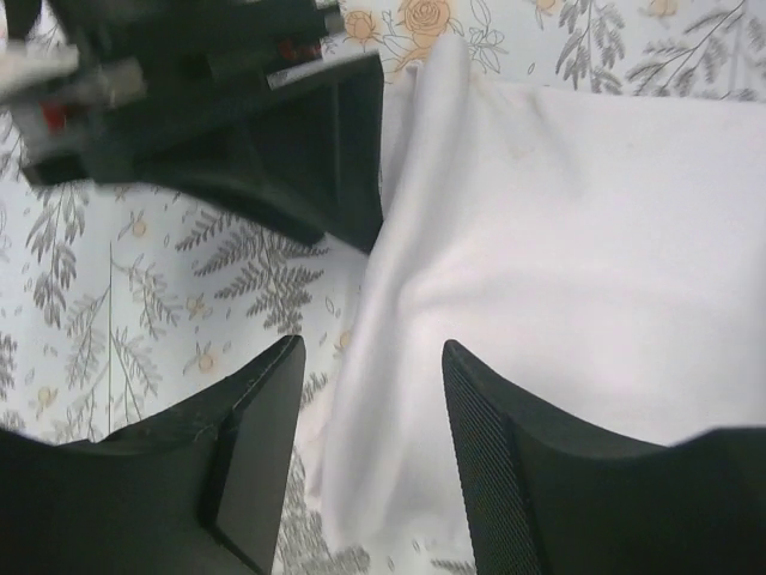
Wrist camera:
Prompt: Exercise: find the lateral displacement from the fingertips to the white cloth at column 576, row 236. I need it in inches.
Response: Maybe 3.8 in right.

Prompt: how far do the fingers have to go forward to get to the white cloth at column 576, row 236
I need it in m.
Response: 0.082 m ahead.

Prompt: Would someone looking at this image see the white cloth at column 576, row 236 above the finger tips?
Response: Yes.

